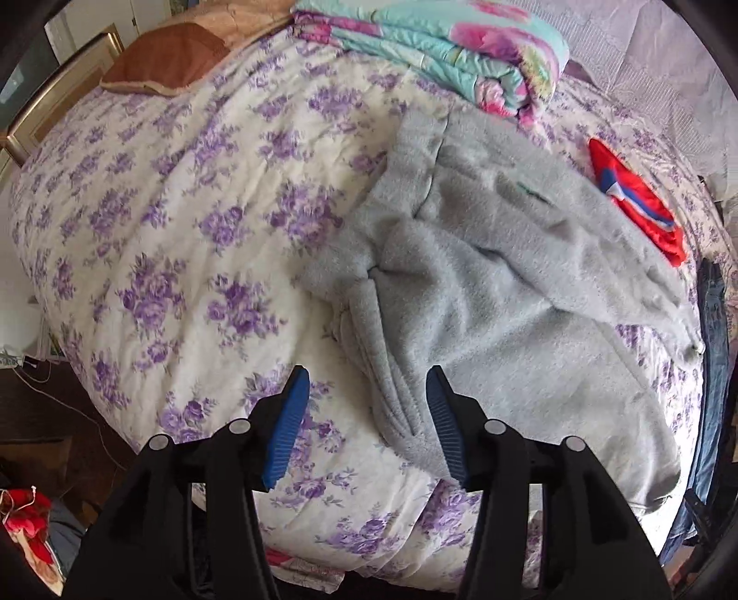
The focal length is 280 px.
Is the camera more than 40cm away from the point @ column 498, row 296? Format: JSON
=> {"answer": false}
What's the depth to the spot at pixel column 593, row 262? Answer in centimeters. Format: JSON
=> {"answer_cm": 20.4}
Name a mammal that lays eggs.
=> The platypus is a mammal that lays eggs.
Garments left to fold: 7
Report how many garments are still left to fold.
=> 7 garments
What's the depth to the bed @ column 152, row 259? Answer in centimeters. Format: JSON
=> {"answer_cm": 19.5}
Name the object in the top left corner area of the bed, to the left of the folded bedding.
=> It is a brown pillow or cushion.
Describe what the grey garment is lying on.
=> The grey garment is lying on a bedspread with a floral pattern.
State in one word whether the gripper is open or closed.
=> Open
